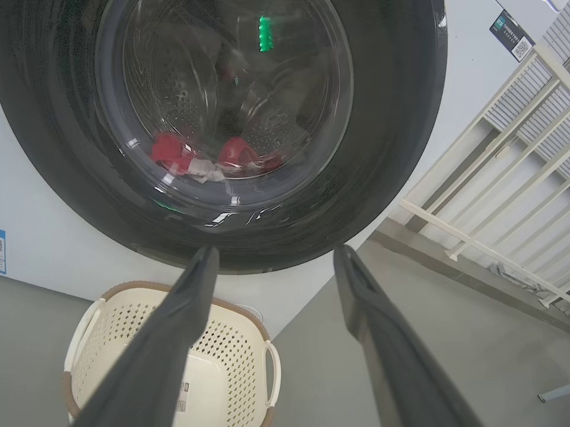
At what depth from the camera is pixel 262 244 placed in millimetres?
408

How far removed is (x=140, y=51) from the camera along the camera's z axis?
35.2cm

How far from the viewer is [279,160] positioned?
1.454 ft

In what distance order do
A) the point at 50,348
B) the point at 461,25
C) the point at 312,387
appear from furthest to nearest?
the point at 312,387, the point at 50,348, the point at 461,25

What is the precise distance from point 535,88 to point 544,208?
661mm

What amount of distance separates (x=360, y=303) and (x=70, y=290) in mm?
584

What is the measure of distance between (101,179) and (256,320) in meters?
0.34

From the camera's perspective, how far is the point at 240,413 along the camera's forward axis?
461 mm

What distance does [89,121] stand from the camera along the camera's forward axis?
33.2 centimetres

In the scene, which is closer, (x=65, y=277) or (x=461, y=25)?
(x=461, y=25)

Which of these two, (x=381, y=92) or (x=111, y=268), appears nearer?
(x=381, y=92)

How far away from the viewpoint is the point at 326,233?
0.40 metres

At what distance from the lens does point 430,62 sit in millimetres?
292

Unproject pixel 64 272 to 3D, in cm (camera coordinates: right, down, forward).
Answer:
(-36.8, 10.0, 46.4)

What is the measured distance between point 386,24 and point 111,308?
52.1 cm

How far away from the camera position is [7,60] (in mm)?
261

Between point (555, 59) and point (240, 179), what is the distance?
4.329 ft

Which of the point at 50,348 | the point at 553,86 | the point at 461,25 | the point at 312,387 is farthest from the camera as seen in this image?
the point at 553,86

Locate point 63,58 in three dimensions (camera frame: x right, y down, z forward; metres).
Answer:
(-0.233, -0.164, 0.283)

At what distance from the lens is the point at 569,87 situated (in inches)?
42.36

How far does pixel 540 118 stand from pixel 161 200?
1507mm

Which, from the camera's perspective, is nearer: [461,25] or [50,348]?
[461,25]

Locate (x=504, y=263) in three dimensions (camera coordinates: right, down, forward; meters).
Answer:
(1.284, 0.294, 1.693)
